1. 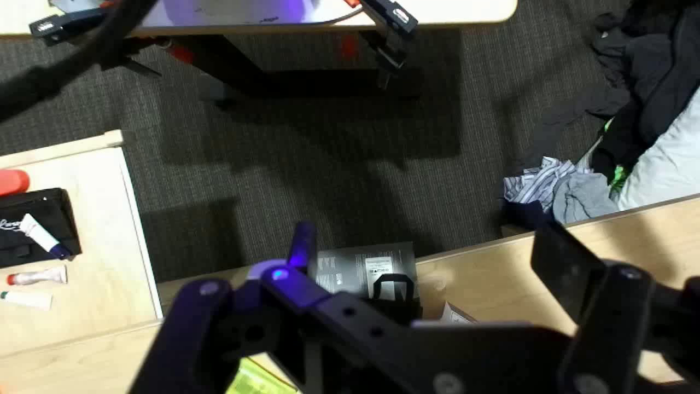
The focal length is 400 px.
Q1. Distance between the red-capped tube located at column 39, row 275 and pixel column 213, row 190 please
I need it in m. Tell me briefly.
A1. About 0.72 metres, straight-line.

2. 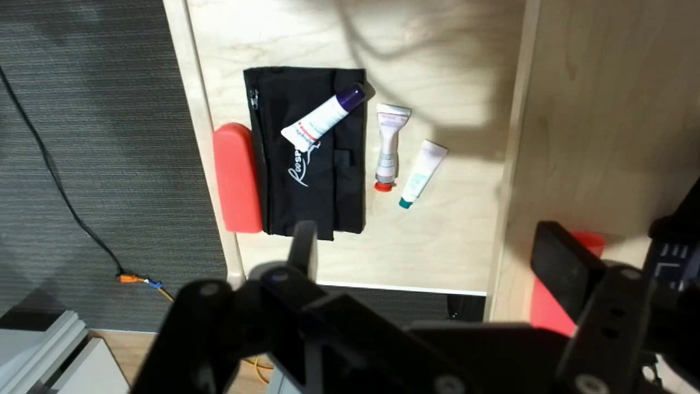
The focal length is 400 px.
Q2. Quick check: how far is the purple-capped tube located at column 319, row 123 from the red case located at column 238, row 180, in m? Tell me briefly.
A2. About 0.11 metres, straight-line.

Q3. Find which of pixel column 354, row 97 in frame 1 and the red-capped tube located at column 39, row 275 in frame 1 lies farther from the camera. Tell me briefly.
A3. pixel column 354, row 97 in frame 1

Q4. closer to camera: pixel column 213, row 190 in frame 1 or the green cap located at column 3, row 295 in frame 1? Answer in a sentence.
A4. The green cap located at column 3, row 295 in frame 1 is in front.

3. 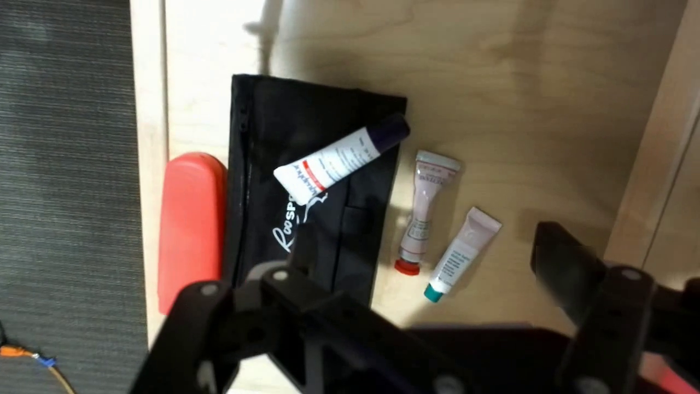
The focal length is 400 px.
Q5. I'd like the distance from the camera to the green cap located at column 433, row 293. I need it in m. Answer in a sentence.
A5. The depth is 0.27 metres.

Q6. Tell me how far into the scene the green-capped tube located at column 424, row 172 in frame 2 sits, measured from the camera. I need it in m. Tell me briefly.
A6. Looks like 0.37 metres.

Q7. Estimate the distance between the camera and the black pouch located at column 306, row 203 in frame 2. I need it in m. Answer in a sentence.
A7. That's 0.39 metres.

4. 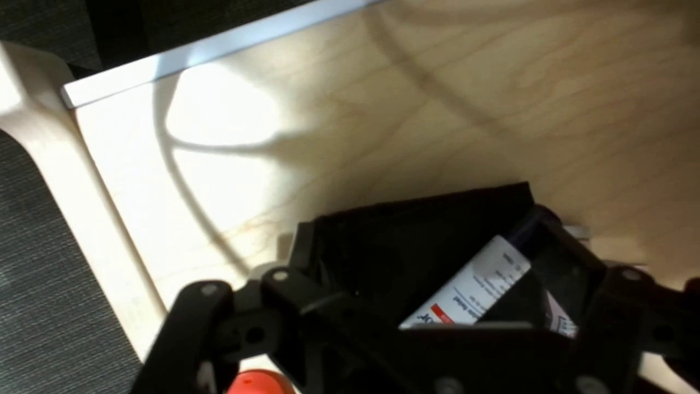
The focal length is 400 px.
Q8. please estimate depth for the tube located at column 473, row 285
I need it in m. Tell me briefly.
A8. 0.16 metres.

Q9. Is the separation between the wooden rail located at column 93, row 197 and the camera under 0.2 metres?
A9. Yep.

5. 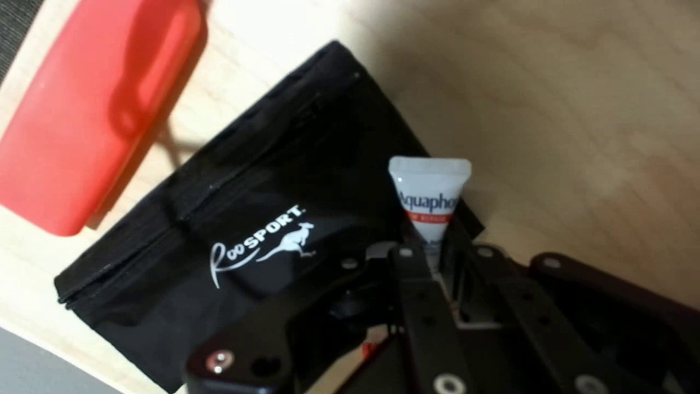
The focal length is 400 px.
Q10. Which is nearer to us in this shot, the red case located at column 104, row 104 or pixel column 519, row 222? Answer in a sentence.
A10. The red case located at column 104, row 104 is closer.

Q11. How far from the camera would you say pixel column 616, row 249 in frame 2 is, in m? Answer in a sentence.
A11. It's about 0.31 metres away.

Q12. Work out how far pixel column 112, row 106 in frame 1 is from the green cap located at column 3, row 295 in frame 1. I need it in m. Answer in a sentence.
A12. They're about 0.85 metres apart.

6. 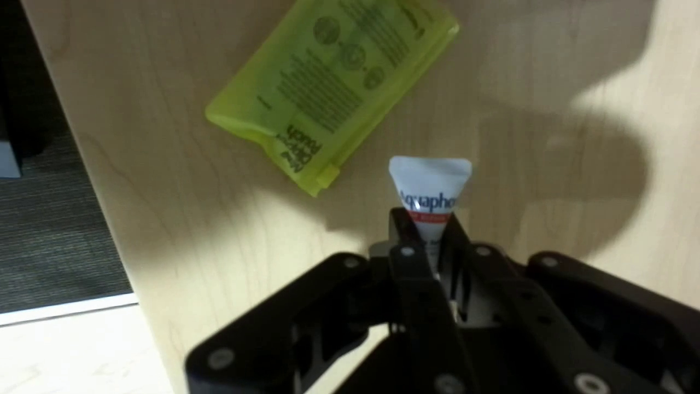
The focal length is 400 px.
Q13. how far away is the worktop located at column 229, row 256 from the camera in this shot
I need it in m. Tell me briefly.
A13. 0.20 metres, roughly.

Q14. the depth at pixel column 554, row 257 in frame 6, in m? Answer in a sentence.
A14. It's 0.12 metres away.

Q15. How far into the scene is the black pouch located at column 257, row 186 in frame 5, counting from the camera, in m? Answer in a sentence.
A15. The camera is 0.16 metres from the black pouch located at column 257, row 186 in frame 5.

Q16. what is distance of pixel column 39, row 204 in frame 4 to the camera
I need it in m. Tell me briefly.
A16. Approximately 0.82 metres.

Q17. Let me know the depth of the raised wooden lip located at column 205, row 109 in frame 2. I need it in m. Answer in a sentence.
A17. The raised wooden lip located at column 205, row 109 in frame 2 sits about 0.37 metres away.

